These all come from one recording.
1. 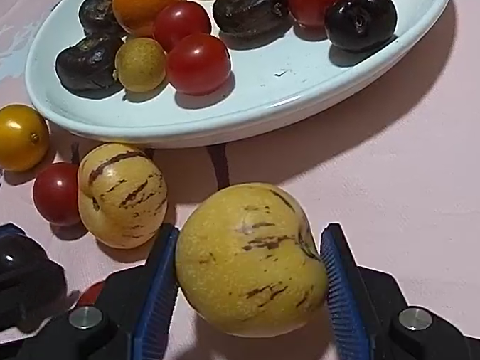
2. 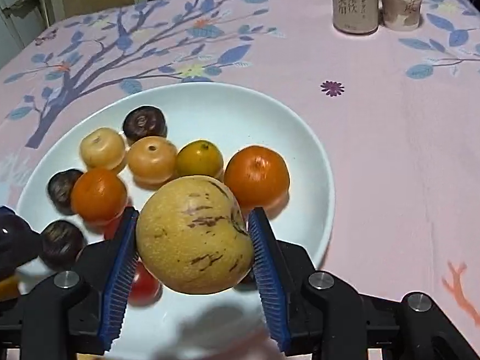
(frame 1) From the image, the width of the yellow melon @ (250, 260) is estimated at 3.5 centimeters.
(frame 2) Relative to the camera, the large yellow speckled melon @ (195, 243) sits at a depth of 9.6 centimeters.
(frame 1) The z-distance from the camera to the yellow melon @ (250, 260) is 9.6 centimeters.
